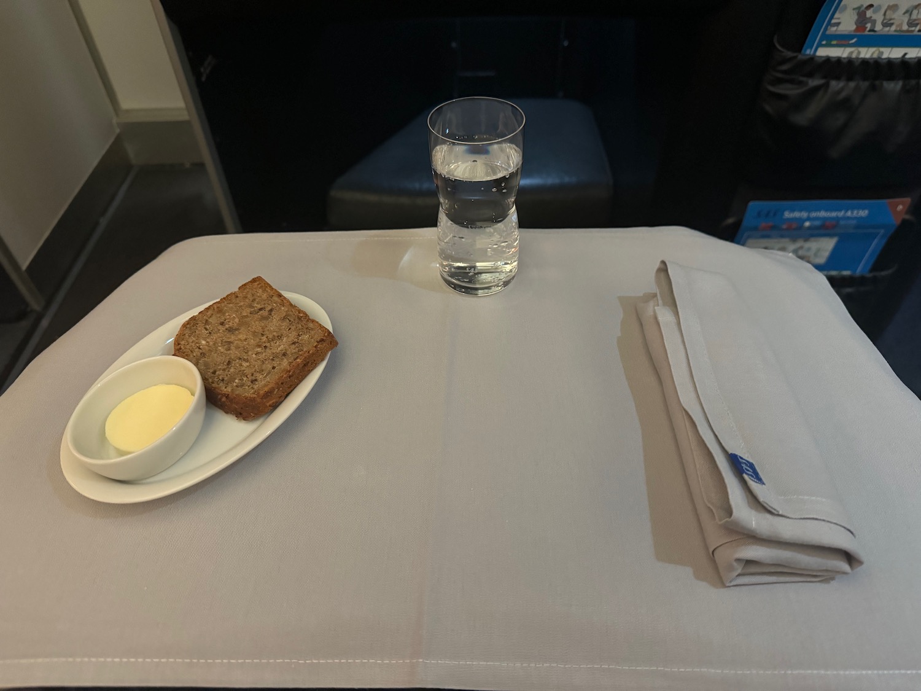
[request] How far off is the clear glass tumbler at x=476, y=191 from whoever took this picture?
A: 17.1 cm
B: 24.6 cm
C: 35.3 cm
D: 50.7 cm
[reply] D: 50.7 cm
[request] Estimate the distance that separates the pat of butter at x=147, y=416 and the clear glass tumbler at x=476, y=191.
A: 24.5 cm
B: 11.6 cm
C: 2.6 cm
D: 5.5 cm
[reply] A: 24.5 cm
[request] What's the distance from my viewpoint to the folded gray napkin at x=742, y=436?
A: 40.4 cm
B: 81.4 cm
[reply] A: 40.4 cm
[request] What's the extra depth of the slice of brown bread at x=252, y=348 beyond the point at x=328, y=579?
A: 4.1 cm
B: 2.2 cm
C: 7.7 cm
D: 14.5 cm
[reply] C: 7.7 cm
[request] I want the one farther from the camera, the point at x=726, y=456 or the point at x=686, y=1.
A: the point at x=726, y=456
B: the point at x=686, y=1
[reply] B: the point at x=686, y=1
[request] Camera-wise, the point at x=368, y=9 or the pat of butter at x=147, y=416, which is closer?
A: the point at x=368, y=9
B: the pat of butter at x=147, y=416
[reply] B: the pat of butter at x=147, y=416
